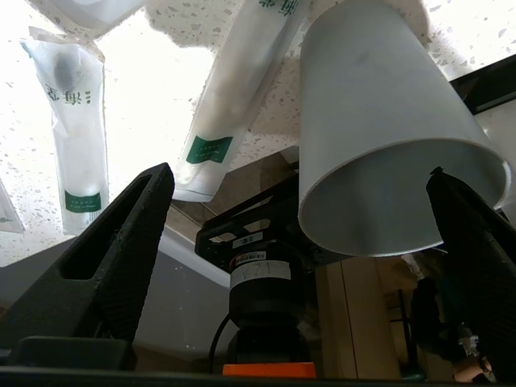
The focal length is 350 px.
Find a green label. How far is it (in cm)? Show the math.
Location: (207, 149)
Endpoints: (190, 149), (227, 150)
Size in pixels = √((227 − 190)² + (150 − 149)²) = 37 px
Physical size ≈ 2.7 cm
Distance = focal length × physical size ÷ size in pixels = 350 × 2.7 ÷ 37 = 25.5 cm
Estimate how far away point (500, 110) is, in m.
0.282
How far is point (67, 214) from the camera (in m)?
0.301
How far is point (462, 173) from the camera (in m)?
0.153
